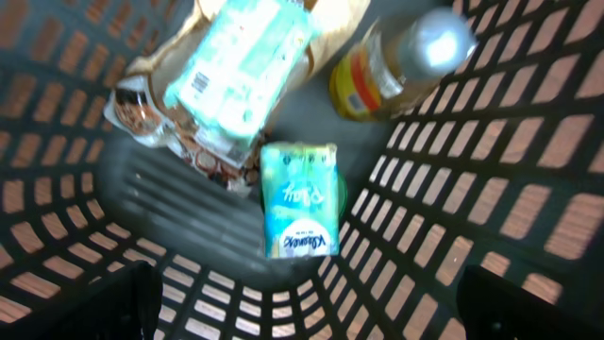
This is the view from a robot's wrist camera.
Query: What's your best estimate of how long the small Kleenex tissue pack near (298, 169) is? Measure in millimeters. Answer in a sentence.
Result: The object referred to as the small Kleenex tissue pack near (298, 169) is roughly 74 millimeters long.
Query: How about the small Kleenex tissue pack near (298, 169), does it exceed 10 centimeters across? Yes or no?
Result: no
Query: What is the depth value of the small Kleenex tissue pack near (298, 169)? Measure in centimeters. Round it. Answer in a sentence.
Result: The small Kleenex tissue pack near (298, 169) is at a depth of 20 centimeters.
